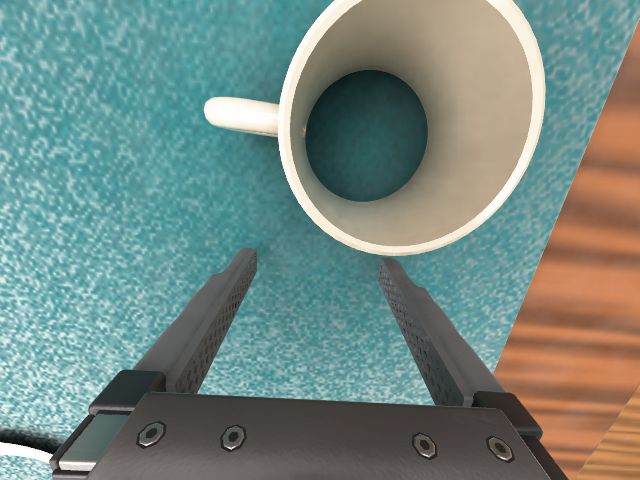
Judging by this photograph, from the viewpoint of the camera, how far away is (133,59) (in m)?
0.14

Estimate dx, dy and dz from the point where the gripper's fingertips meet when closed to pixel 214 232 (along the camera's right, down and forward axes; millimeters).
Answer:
(-75, -22, 14)

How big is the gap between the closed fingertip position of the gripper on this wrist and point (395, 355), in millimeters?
122

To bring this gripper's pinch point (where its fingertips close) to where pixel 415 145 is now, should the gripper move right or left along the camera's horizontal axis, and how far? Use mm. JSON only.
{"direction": "right", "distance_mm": 63}

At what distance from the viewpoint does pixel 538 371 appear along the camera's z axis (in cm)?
24.4

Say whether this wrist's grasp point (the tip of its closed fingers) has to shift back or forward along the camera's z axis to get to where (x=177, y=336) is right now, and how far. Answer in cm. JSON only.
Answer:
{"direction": "back", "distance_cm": 8.3}

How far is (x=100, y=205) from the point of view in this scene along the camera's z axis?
174 millimetres

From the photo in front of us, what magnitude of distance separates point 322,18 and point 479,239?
174 mm

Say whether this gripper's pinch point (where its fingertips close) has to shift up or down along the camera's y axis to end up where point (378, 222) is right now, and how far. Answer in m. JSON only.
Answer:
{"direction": "up", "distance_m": 0.025}

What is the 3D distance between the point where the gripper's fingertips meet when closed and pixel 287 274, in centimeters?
3.7

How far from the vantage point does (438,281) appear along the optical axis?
197 mm

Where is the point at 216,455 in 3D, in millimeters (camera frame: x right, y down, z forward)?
(-18, 38, 45)

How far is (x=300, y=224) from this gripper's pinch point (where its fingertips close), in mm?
33

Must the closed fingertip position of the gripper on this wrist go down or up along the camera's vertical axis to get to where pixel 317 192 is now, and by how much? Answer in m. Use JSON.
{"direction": "up", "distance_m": 0.040}

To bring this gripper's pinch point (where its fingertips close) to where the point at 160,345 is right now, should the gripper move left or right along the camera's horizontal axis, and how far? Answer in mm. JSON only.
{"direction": "left", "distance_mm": 50}

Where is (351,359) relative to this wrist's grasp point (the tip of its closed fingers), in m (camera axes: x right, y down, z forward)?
(0.029, 0.089, 0.056)

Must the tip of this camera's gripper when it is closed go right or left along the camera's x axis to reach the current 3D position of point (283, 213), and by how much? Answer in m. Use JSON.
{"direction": "left", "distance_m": 0.025}

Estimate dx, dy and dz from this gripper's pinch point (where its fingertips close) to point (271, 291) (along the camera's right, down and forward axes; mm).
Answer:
(-37, 24, 31)

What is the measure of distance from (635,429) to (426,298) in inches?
40.62

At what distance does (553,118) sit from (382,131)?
10.7cm
